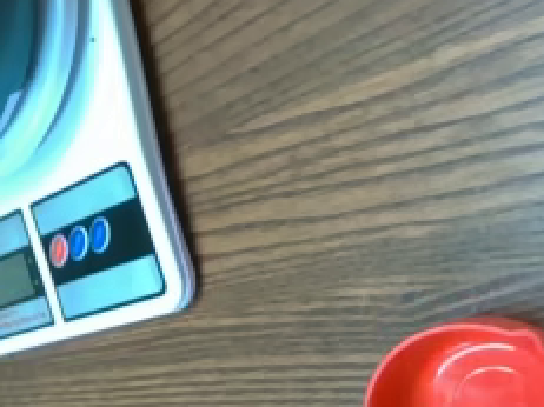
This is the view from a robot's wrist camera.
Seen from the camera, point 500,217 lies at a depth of 24 cm.
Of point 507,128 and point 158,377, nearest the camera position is point 507,128.
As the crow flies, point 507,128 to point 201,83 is 12 cm.
